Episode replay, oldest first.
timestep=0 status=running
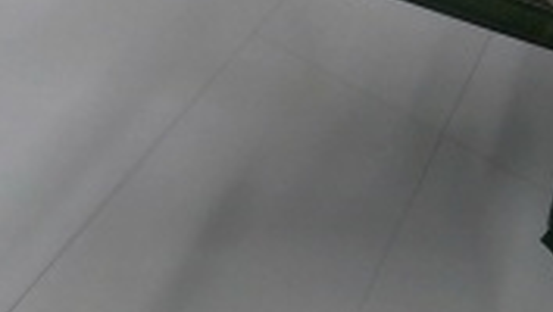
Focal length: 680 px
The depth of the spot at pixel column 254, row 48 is 30 cm.
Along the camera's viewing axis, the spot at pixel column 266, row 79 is 29 cm out.
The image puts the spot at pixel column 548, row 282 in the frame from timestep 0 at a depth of 27 cm.
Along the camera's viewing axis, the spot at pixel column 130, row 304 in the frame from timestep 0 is 21 cm out.
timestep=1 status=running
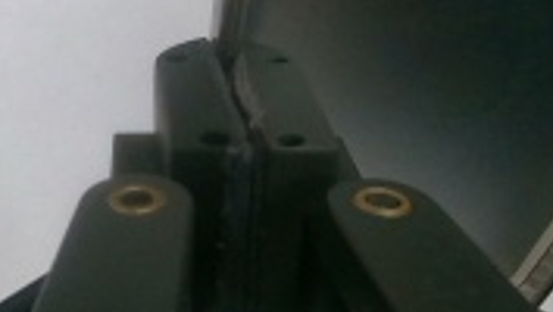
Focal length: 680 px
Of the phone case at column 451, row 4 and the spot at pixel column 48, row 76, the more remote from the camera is the spot at pixel column 48, row 76.
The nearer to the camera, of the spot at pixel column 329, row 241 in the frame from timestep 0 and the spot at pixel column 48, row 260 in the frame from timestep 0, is the spot at pixel column 48, row 260 in the frame from timestep 0.
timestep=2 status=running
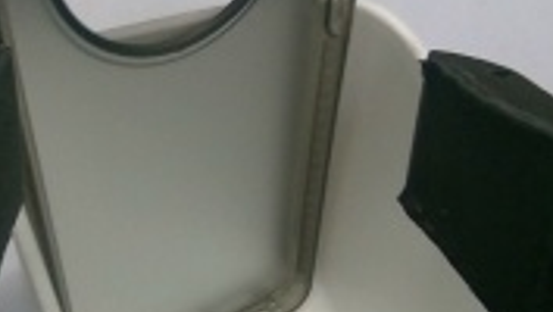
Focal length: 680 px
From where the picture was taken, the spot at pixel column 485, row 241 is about 10 cm away.
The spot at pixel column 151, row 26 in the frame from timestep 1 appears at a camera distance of 26 cm.
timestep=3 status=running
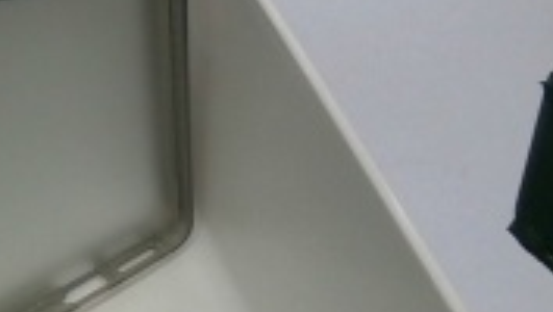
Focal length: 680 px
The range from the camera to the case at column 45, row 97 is 16 cm.
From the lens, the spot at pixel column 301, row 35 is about 29 cm away.
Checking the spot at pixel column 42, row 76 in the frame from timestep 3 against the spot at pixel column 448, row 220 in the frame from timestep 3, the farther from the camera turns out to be the spot at pixel column 448, row 220 in the frame from timestep 3.
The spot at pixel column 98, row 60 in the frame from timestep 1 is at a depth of 24 cm.
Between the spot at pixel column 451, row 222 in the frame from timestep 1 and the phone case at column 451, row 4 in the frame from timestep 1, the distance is 6 cm.
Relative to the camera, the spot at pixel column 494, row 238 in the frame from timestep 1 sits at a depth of 17 cm.
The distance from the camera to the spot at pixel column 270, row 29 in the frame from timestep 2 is 15 cm.
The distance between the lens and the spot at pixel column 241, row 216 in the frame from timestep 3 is 20 cm.
